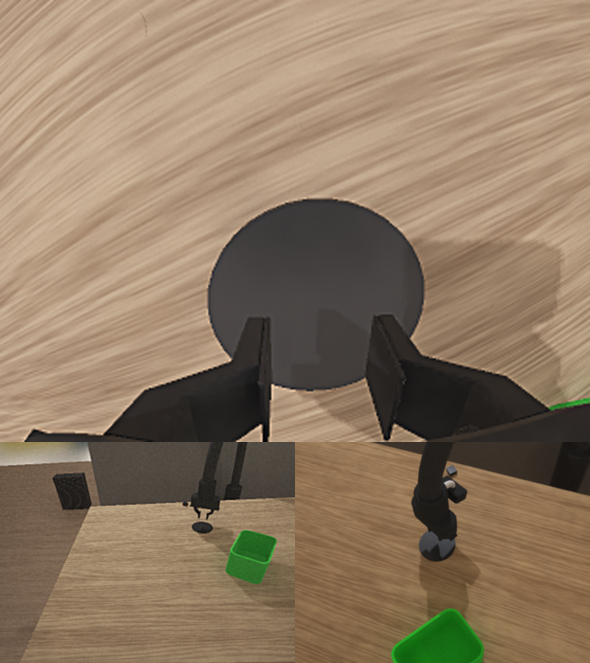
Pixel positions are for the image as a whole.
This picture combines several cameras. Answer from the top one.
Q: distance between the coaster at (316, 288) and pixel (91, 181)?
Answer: Roughly 102 mm.
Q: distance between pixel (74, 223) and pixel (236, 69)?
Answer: Roughly 94 mm.
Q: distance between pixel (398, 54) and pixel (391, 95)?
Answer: Roughly 16 mm.
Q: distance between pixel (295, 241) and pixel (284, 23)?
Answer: Roughly 82 mm.
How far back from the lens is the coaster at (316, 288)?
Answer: Roughly 135 mm.
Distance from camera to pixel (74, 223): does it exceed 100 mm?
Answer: Yes.
